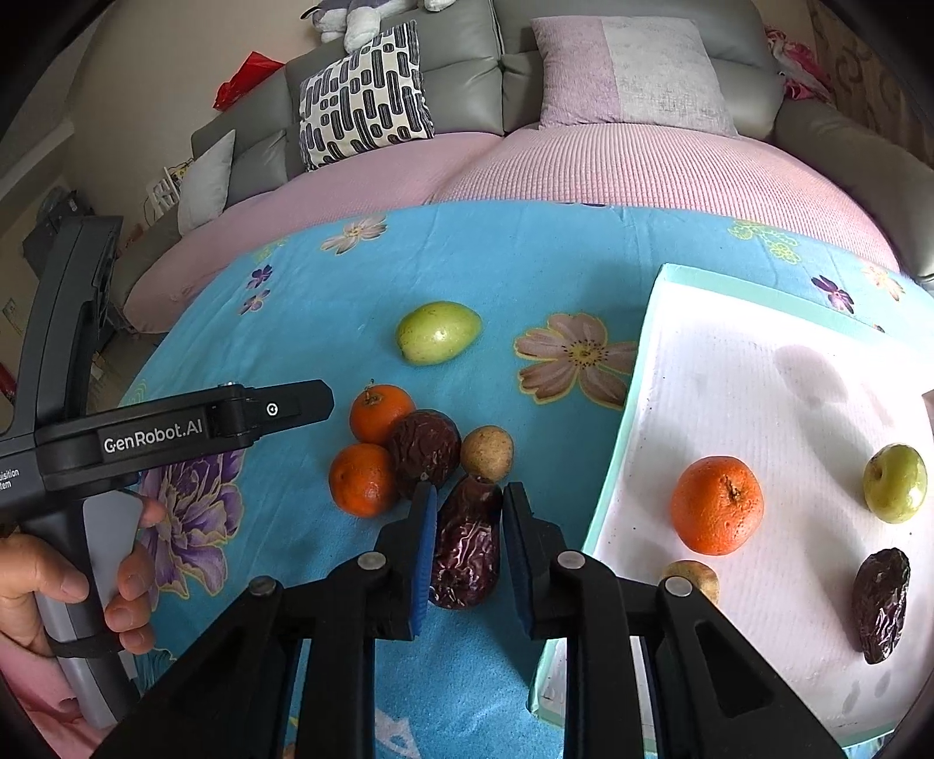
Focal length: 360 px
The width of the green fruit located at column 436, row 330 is 3.6 centimetres.
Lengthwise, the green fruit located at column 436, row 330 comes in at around 5.0 centimetres.
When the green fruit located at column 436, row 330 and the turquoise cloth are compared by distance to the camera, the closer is the green fruit.
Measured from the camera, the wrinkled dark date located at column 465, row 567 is 11.0 centimetres away.
